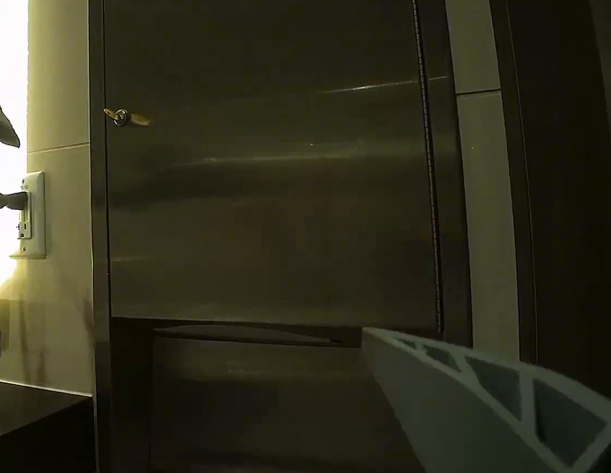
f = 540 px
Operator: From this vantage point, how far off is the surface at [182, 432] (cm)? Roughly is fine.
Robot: Relative to the camera, the surface at [182, 432] sits at a depth of 70 centimeters.
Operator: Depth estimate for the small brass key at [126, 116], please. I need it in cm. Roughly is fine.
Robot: From where the picture was taken, the small brass key at [126, 116] is about 63 centimeters away.
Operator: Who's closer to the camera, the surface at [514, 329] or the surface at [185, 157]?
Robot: Looking at the surface at [514, 329] and the surface at [185, 157], what sits nearer the lens is the surface at [514, 329].
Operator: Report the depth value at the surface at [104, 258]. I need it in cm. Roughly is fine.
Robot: The range from the camera to the surface at [104, 258] is 64 centimeters.
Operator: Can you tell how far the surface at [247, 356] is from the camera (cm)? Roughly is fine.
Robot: In this image, the depth of the surface at [247, 356] is roughly 67 centimeters.
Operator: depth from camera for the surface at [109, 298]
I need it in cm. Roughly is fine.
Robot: Seen from the camera, the surface at [109, 298] lies at a depth of 64 centimeters.
